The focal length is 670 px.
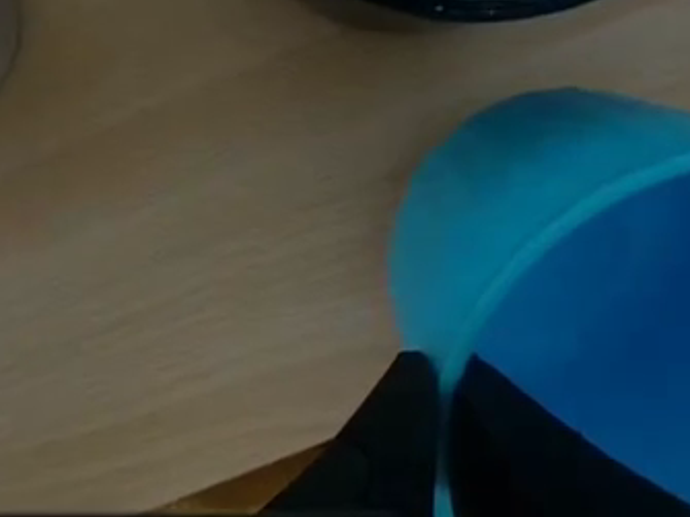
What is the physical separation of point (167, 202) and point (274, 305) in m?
0.040

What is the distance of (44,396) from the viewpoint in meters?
0.188

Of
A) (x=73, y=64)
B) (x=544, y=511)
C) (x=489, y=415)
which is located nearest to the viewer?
(x=544, y=511)

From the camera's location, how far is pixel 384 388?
0.089 metres

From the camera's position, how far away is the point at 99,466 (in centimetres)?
19.1

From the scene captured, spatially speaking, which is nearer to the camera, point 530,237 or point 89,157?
point 530,237

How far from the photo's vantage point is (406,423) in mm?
77

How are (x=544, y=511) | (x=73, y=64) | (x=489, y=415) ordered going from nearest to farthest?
(x=544, y=511)
(x=489, y=415)
(x=73, y=64)

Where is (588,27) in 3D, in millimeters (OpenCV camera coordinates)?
(66, -62, 177)

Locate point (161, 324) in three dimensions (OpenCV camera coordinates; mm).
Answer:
(-50, 18, 186)

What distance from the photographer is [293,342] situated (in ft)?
0.615

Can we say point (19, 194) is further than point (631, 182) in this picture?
Yes

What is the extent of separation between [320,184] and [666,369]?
0.098 m

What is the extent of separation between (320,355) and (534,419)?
114 mm

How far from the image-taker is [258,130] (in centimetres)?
17.8

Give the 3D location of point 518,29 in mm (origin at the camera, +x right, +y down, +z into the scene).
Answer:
(46, -61, 176)

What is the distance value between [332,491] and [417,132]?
131 millimetres

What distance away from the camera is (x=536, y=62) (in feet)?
0.583

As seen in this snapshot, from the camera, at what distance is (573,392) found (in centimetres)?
15.8

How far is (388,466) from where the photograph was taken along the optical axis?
67 millimetres

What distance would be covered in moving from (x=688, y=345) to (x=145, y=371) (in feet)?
0.460

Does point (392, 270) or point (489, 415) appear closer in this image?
point (489, 415)
